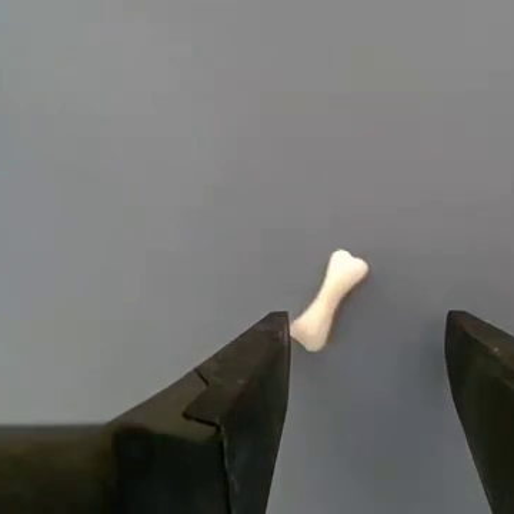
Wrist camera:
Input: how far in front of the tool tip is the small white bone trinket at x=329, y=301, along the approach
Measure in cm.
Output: That'd be 1.0cm.
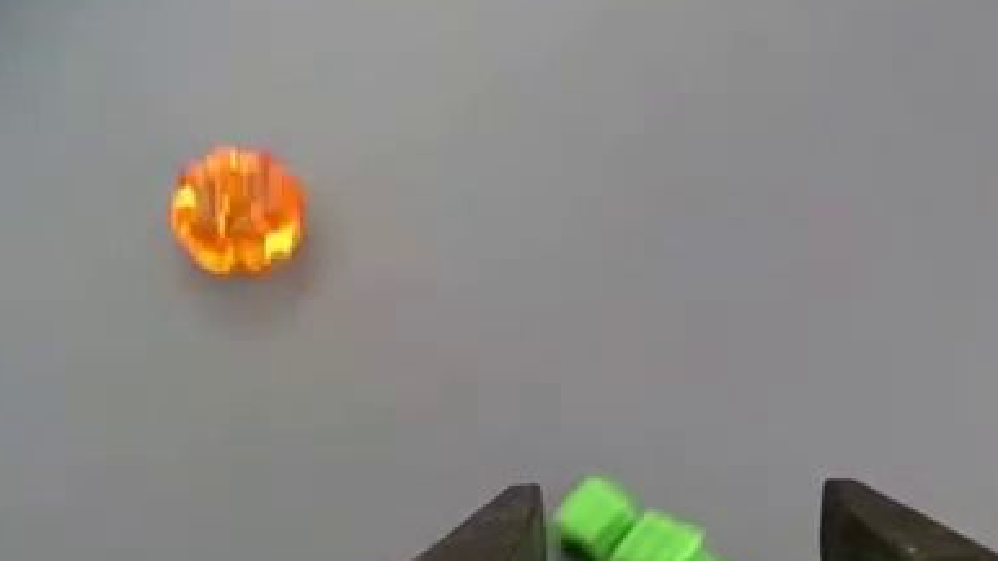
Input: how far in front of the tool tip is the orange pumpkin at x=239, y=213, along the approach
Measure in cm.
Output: That'd be 5.7cm.
